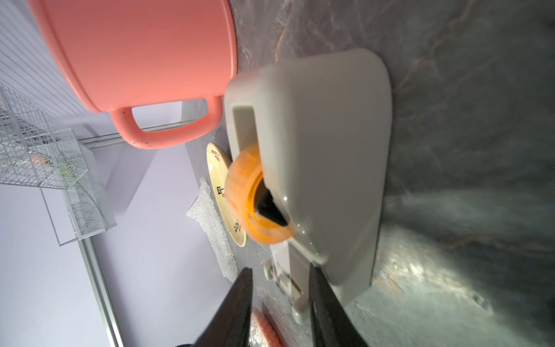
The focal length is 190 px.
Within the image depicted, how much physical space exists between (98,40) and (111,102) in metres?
0.043

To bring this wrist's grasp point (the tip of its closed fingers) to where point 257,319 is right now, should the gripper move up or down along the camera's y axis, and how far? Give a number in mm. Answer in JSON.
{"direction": "down", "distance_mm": 206}

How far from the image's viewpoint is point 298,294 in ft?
0.329

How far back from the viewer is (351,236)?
8.5 centimetres

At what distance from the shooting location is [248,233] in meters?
0.079

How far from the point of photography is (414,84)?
0.066m

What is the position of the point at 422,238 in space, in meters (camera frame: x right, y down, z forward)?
(0.059, 0.025, 0.078)

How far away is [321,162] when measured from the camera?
0.215 ft

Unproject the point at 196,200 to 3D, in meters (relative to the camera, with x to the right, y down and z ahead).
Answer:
(-0.302, 0.104, 0.740)

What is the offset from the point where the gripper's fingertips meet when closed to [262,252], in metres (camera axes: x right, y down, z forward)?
(-0.019, 0.052, 0.170)

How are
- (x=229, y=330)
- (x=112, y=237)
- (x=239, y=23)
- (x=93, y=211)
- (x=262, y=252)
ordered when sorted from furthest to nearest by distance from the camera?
(x=112, y=237) > (x=93, y=211) > (x=262, y=252) > (x=239, y=23) > (x=229, y=330)

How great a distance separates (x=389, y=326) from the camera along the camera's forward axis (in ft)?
0.347

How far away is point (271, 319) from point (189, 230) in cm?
57.2

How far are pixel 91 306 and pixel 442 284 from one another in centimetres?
94.0

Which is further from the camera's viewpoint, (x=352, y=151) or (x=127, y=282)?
(x=127, y=282)

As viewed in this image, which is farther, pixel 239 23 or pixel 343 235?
pixel 239 23

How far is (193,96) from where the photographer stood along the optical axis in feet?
0.613

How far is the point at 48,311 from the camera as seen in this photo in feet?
1.943

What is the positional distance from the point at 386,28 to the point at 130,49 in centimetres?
15.8

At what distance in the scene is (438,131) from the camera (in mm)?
64

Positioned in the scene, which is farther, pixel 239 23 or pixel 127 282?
pixel 127 282

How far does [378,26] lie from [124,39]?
15.5 cm

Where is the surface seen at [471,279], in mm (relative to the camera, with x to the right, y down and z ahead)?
(68, 35, 68)

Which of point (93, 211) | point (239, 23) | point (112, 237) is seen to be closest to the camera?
point (239, 23)

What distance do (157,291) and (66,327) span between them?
244 millimetres

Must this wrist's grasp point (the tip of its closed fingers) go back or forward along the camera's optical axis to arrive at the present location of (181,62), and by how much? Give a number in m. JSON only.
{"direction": "forward", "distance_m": 0.060}

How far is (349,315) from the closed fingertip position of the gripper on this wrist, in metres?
0.076
